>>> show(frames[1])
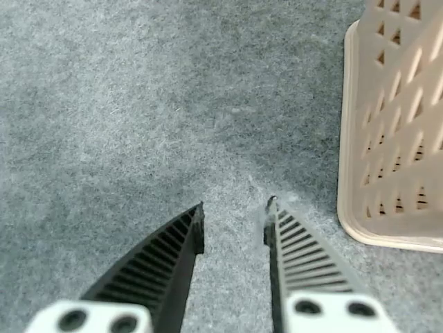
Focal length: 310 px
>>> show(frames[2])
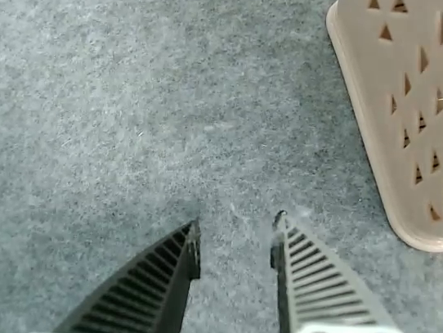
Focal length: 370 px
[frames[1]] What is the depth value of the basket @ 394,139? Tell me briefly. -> I'd say 13.2 cm.
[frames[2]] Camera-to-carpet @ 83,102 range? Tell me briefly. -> Roughly 20.6 cm from the viewpoint.
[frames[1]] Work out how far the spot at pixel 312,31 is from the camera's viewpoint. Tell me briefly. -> Roughly 20.9 cm.
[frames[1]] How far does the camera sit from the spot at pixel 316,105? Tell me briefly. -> Somewhere near 19.7 cm.
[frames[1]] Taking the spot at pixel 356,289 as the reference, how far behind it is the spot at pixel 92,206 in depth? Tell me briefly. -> By about 11.2 cm.
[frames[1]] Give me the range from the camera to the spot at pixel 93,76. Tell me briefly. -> Estimated at 21.3 cm.
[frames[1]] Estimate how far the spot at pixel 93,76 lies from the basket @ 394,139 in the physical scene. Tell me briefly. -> They're about 18.5 cm apart.
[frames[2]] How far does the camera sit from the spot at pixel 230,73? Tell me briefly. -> About 20.3 cm.
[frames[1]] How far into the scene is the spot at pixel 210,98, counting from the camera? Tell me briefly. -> Close to 20.3 cm.
